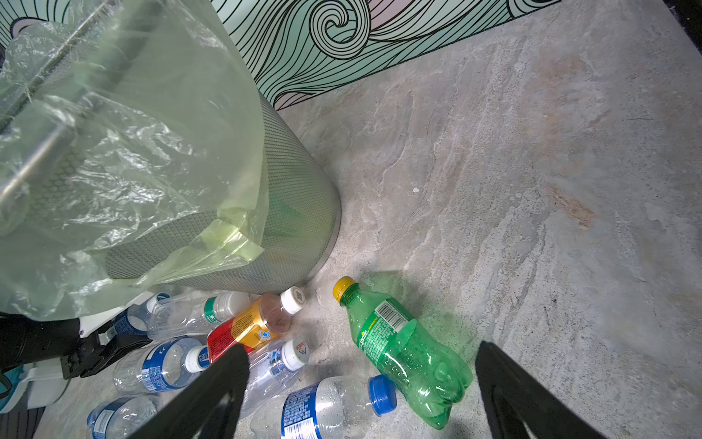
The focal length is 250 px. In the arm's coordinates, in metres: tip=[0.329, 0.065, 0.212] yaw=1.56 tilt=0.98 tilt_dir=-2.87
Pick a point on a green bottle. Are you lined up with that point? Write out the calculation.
Green bottle: at (406, 353)
Going straight down, the gripper lands at: (424, 354)
Error right in the image ≈ -0.016 m
Error up in the image ≈ 0.001 m
Image right, in the arm's axes = (cos(yaw), sin(yaw)) = (cos(1.56), sin(1.56)) = (0.011, 1.000)
Image up, in the arm's axes = (-sin(yaw), cos(yaw)) = (-1.000, 0.011)
Move = error right * image right + error up * image up = -0.016 * (0.011, 1.000) + 0.001 * (-1.000, 0.011) = (-0.001, -0.016) m
Target = tip + move = (0.329, 0.065) + (-0.001, -0.016) = (0.328, 0.049) m
Length of the move = sqrt((-0.001)^2 + (-0.016)^2) = 0.016 m
Lined up (within 0.02 m)? 0.016 < 0.02, so yes
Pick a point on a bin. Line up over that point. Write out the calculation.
Bin: at (296, 198)
Going straight down, the gripper lands at: (424, 354)
Error right in the image ≈ -0.117 m
Error up in the image ≈ 0.147 m
Image right, in the arm's axes = (cos(yaw), sin(yaw)) = (cos(1.56), sin(1.56)) = (0.011, 1.000)
Image up, in the arm's axes = (-sin(yaw), cos(yaw)) = (-1.000, 0.011)
Move = error right * image right + error up * image up = -0.117 * (0.011, 1.000) + 0.147 * (-1.000, 0.011) = (-0.148, -0.115) m
Target = tip + move = (0.329, 0.065) + (-0.148, -0.115) = (0.181, -0.050) m
Length of the move = sqrt((-0.148)^2 + (-0.115)^2) = 0.187 m
Lined up before moving (within 0.02 m)? 0.187 >= 0.02, so no
